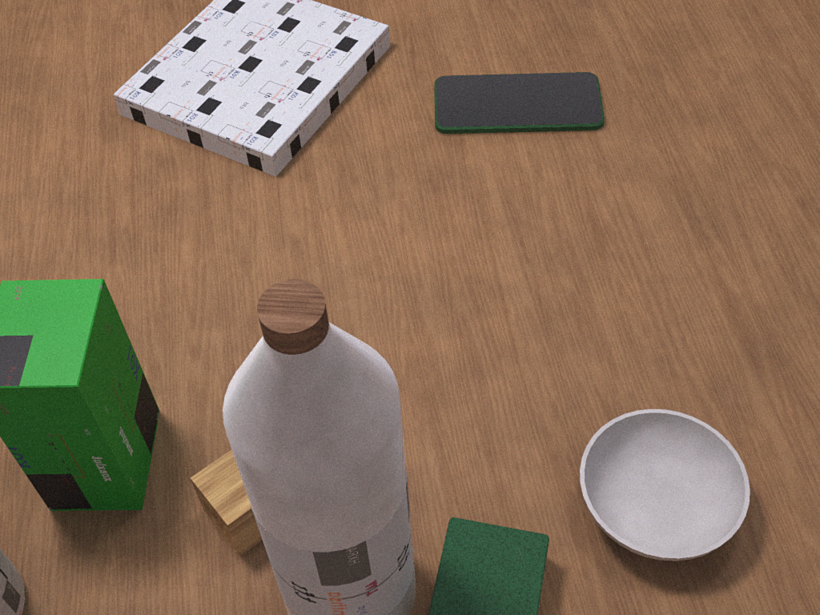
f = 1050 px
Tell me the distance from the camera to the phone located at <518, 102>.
98.2 cm.
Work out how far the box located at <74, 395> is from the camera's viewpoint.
63.0 cm.
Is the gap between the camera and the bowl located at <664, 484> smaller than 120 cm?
Yep.
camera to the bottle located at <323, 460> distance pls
49.2 cm.
